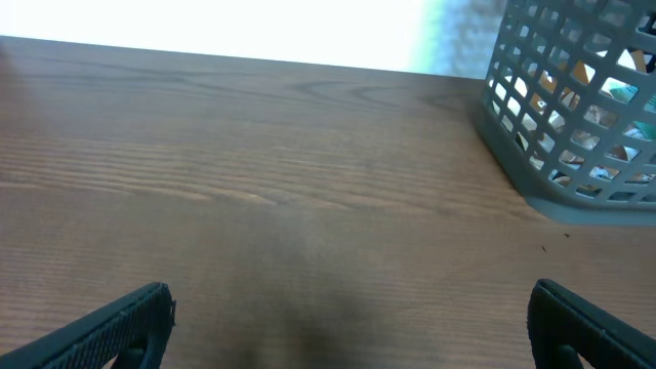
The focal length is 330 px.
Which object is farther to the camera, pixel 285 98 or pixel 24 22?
pixel 24 22

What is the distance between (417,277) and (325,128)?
0.753 ft

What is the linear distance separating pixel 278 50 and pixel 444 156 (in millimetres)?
348

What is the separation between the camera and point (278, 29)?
0.555 m

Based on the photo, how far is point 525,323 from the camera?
0.828ft

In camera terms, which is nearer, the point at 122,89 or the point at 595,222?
the point at 595,222

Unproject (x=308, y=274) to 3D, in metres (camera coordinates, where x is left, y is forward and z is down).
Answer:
(0.018, 0.268, 0.072)

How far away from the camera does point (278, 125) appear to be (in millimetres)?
426

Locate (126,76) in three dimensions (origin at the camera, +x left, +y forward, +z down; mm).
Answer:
(304, 491, -161)

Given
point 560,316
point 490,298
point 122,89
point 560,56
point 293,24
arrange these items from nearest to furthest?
point 560,316 < point 490,298 < point 560,56 < point 122,89 < point 293,24

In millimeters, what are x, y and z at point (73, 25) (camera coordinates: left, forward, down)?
(432, 553, -268)

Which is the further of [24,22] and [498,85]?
[24,22]

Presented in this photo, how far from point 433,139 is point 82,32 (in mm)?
604

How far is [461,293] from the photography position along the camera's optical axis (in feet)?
0.874

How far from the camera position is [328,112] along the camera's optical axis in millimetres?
461

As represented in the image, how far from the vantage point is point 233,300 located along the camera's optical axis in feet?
0.803

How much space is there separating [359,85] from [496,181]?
0.863 ft

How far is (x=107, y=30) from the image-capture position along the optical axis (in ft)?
1.828

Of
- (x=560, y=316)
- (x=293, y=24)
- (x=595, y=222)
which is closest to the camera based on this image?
(x=560, y=316)

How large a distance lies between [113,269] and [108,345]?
22.5 cm

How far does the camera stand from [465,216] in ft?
1.091

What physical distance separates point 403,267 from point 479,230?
0.095m

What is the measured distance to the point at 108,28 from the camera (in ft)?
1.820
